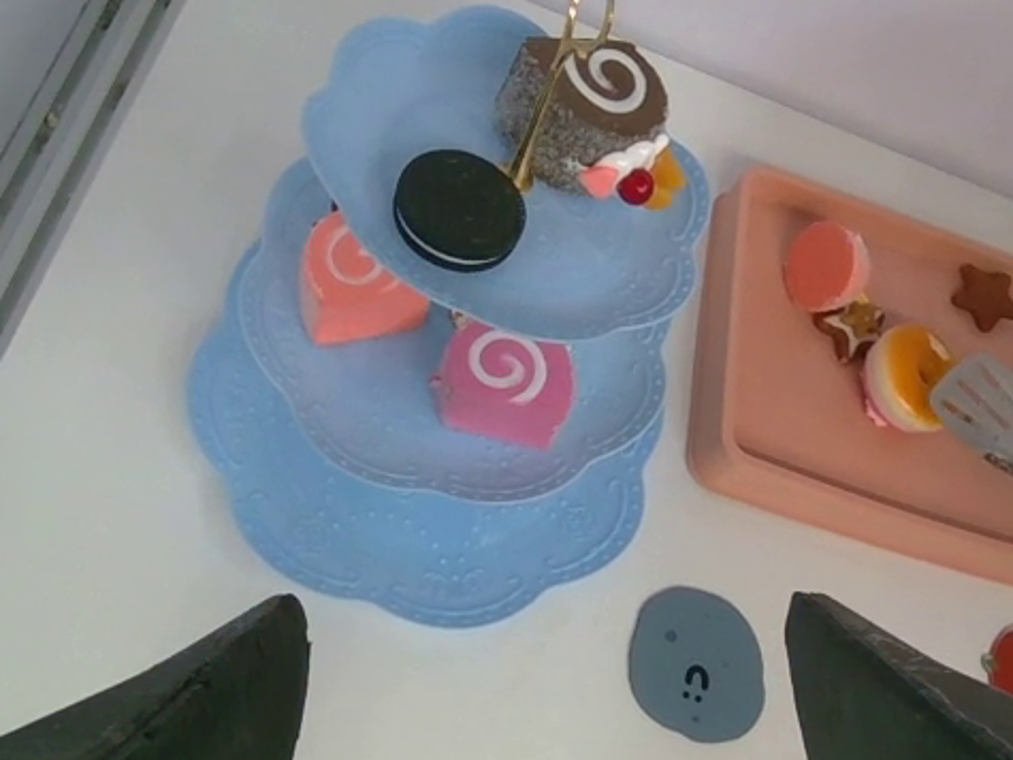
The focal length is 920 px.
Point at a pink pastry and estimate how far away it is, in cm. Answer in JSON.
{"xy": [361, 304], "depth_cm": 39.8}
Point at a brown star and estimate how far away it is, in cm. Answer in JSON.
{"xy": [982, 297], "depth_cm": 64.5}
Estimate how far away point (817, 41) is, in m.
0.64
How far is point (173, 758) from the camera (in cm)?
9.6
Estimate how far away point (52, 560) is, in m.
0.45
